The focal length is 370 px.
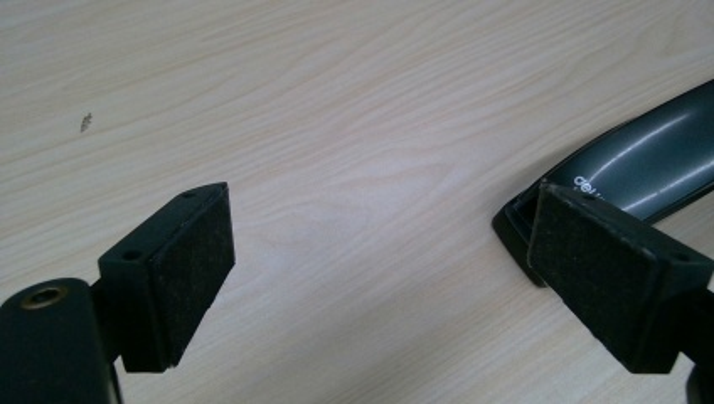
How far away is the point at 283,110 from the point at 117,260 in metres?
0.193

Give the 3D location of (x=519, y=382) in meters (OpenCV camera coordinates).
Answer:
(0.074, 0.083, 0.166)

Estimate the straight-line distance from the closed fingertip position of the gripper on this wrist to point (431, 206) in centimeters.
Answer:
10.3

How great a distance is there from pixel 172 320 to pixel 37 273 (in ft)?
0.577

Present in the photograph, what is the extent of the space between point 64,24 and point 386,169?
282 mm

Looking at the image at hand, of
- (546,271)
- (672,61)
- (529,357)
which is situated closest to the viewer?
(546,271)

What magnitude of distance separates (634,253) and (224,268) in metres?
0.093

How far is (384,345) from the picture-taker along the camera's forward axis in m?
0.173

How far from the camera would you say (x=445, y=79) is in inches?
10.15

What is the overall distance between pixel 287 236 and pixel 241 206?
0.033 metres

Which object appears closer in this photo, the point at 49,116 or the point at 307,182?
the point at 307,182

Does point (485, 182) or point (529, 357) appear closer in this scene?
point (529, 357)

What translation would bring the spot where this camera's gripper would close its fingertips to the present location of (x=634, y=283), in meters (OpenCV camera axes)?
(0.043, 0.014, -0.042)

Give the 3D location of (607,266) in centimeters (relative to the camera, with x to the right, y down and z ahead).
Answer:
(5.3, 1.4, 7.6)

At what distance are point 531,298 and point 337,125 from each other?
151 millimetres

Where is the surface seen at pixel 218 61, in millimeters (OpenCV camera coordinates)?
(-101, -103, 266)

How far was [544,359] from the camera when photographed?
17.1 centimetres

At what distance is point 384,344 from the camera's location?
174 millimetres

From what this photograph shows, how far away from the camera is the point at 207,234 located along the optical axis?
86 mm

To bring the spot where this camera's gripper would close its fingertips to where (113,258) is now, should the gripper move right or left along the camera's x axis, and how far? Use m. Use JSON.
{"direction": "left", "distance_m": 0.053}

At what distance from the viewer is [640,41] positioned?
27.9 cm

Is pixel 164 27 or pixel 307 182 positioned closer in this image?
pixel 307 182

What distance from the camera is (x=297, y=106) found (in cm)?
24.5

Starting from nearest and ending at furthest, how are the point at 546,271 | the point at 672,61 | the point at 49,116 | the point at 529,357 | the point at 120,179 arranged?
the point at 546,271 < the point at 529,357 < the point at 120,179 < the point at 49,116 < the point at 672,61

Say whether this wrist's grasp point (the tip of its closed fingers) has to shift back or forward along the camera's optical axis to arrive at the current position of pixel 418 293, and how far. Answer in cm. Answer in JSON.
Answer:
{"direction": "forward", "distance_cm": 7.4}

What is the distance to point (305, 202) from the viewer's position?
0.689 ft

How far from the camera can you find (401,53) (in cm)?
27.1
